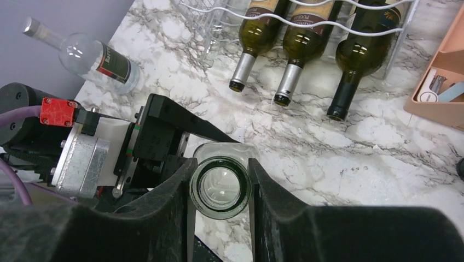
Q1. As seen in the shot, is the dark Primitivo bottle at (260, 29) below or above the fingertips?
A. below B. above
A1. B

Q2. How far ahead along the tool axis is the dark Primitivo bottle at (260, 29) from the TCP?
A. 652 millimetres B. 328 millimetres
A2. B

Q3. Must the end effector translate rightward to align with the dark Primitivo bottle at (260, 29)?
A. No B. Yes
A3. B

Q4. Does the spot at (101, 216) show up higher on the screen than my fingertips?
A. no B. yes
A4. A

